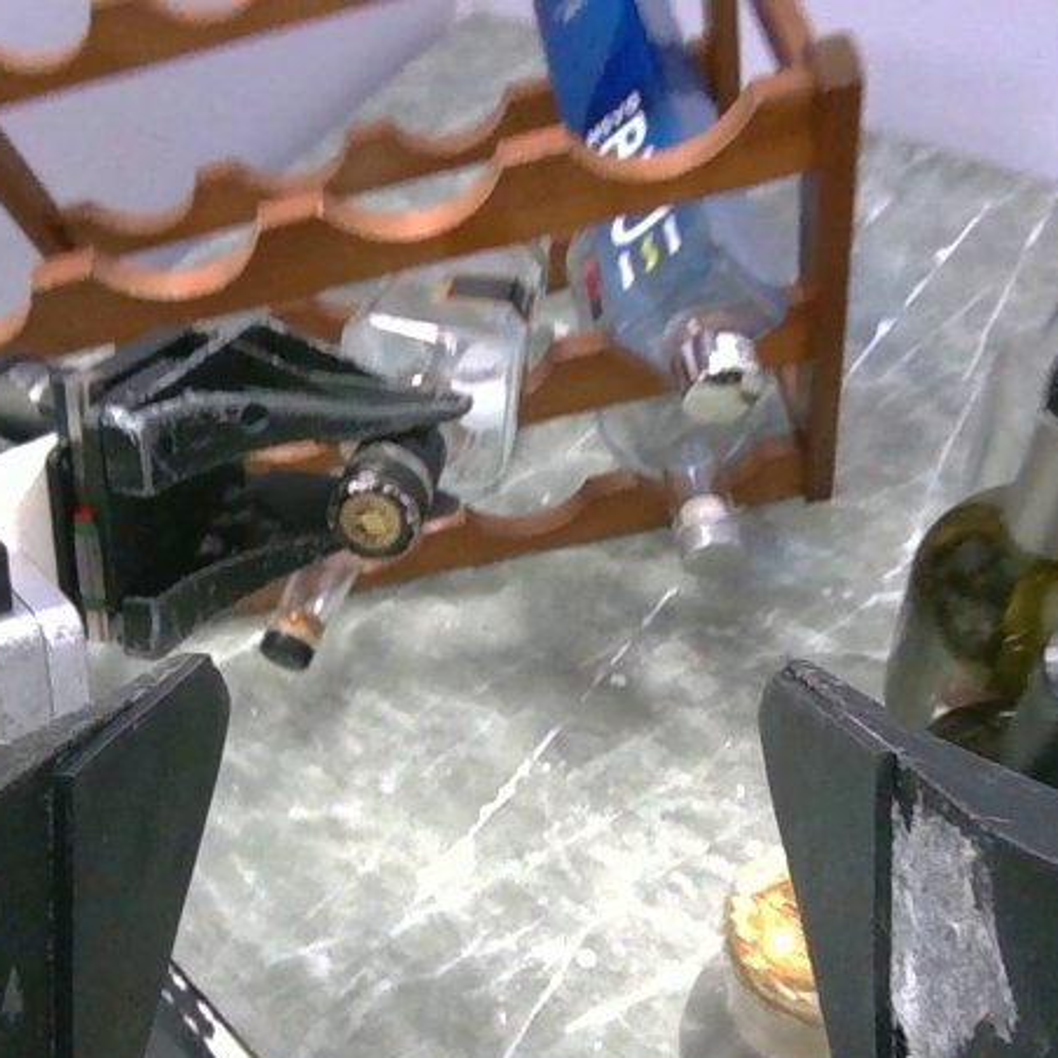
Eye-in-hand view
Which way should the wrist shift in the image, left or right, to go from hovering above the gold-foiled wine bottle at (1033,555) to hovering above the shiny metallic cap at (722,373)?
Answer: left
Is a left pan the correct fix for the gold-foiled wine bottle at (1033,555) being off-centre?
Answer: no
